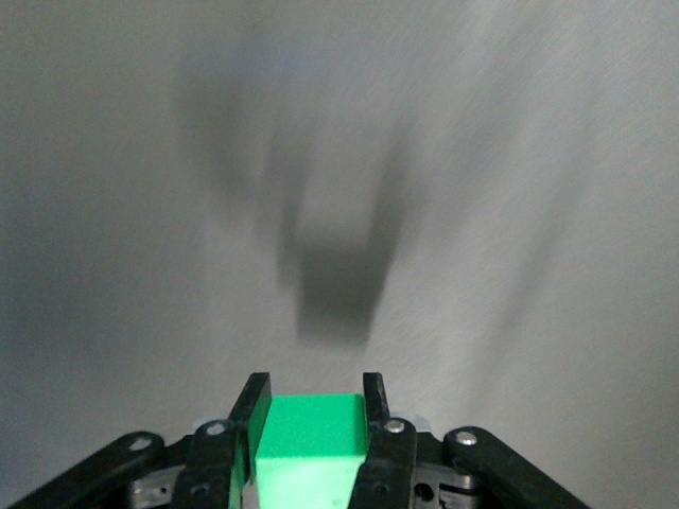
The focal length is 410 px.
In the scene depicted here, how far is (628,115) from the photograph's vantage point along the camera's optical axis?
15.4 centimetres

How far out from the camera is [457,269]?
0.595ft

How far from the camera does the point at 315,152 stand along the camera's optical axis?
17.4 centimetres

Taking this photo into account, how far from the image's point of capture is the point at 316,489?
11.8 cm

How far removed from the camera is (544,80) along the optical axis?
0.154 meters

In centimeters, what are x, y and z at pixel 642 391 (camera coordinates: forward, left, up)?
(18.7, -13.7, -6.1)

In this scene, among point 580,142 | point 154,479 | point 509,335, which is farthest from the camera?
point 509,335

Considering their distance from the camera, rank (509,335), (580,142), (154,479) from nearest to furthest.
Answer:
(154,479) < (580,142) < (509,335)

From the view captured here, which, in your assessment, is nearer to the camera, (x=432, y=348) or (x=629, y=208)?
(x=629, y=208)

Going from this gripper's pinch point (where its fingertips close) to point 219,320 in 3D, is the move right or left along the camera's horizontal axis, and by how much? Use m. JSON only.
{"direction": "left", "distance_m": 0.052}

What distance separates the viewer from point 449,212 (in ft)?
0.572

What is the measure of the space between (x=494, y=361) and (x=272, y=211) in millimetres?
125

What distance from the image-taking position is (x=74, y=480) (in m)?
0.095

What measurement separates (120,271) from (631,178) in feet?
0.766

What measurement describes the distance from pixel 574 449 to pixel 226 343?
18.2 cm

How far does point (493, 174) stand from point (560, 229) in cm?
3.7

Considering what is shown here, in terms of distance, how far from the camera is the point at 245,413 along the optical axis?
12.8cm

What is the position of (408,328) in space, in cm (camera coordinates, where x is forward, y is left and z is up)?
(19.4, -3.1, -3.3)

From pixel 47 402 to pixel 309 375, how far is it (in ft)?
0.534

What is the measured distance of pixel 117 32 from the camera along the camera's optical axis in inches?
6.70

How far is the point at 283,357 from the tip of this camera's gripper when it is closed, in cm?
5.0

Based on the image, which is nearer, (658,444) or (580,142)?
(580,142)

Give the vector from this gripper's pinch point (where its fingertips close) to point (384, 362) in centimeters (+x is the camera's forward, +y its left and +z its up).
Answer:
(3.7, -3.1, 1.2)

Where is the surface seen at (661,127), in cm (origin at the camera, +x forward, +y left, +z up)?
(15.3, -12.0, 4.9)

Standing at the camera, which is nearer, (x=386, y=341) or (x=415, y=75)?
(x=415, y=75)

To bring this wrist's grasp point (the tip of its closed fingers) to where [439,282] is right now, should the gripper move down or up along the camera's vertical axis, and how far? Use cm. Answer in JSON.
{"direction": "up", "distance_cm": 5.2}

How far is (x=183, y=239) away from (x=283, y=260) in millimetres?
50
